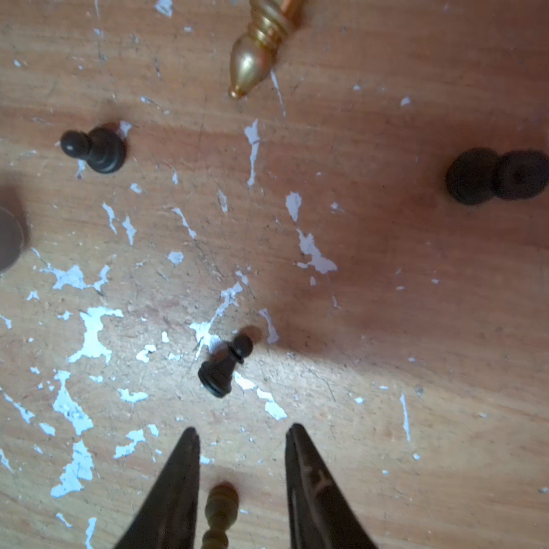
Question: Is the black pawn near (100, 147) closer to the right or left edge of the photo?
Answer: left

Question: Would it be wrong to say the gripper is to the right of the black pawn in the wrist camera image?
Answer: no

